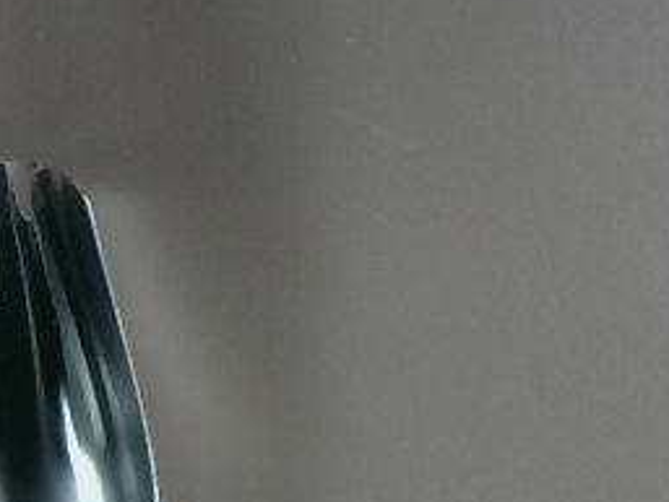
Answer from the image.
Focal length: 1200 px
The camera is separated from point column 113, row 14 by 0.339 metres.
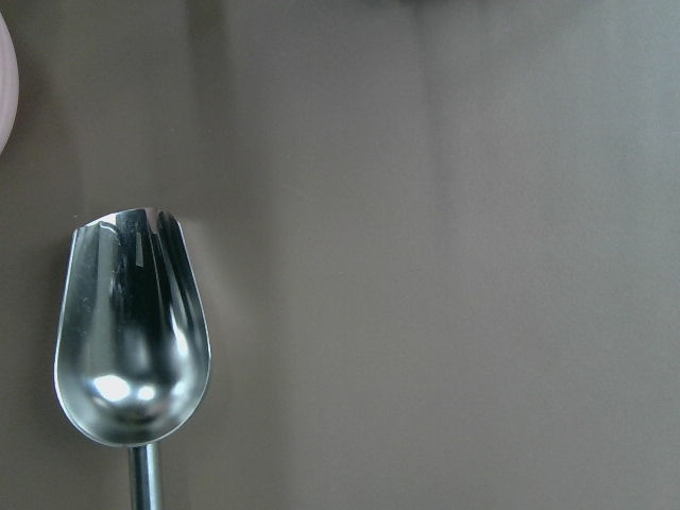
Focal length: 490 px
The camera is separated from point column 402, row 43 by 0.321 metres.
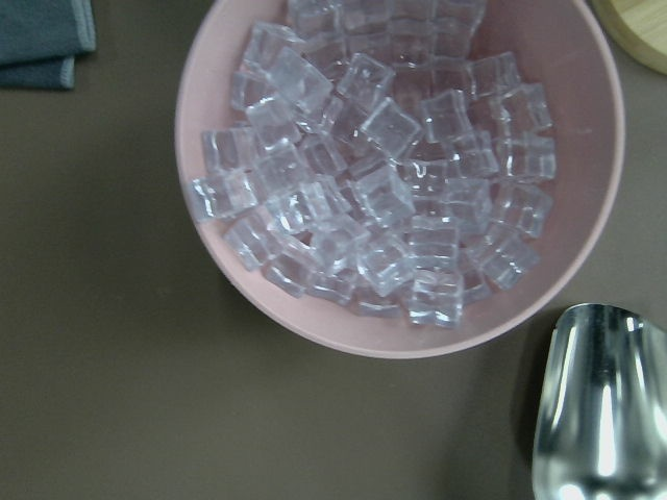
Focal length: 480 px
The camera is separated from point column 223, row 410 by 0.335 metres.
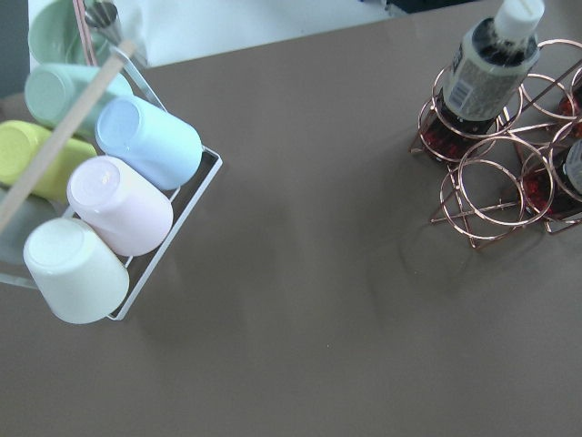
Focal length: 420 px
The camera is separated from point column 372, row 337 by 0.423 metres.
